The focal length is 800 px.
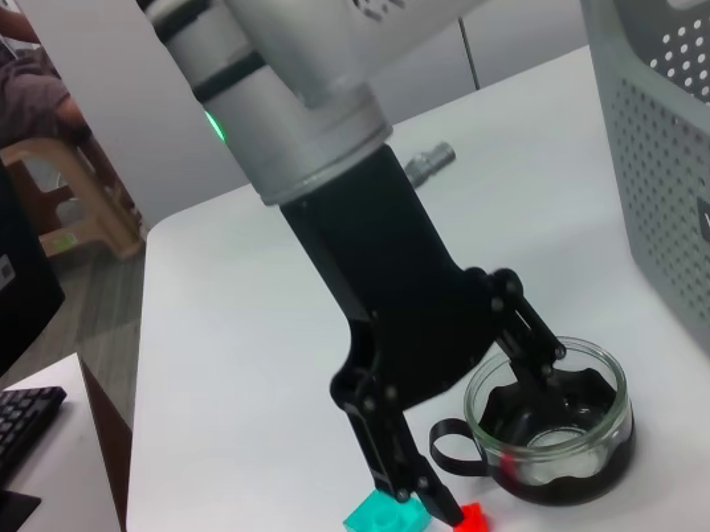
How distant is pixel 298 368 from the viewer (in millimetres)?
520

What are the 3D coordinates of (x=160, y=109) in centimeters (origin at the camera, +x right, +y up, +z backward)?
(-19.4, 15.7, -82.3)

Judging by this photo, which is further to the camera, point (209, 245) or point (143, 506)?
point (209, 245)

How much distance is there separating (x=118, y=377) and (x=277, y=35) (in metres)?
1.732

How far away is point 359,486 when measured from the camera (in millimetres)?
422

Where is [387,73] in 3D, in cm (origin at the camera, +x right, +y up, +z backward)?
(3.3, 19.2, -80.6)

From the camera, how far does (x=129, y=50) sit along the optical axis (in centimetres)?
78.9

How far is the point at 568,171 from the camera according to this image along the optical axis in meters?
0.593

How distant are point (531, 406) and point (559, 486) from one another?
0.176ft

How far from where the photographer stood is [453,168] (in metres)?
0.659

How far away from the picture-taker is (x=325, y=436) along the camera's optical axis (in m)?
0.462

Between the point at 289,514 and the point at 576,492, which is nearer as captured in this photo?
the point at 576,492

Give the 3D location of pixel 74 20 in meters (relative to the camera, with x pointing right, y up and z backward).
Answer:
(-0.260, 0.228, -0.772)

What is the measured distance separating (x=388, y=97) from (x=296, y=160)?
56.7 cm

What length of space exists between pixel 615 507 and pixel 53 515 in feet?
2.017

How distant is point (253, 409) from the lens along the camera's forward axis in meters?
0.503

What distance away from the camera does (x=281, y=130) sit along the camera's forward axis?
0.267m

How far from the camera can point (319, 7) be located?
24.5 cm

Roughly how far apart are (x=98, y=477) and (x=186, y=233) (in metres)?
0.278

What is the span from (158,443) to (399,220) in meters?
0.292

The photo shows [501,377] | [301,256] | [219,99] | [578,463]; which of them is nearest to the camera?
[219,99]

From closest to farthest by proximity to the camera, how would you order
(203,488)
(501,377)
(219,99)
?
1. (219,99)
2. (501,377)
3. (203,488)

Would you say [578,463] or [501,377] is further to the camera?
[501,377]
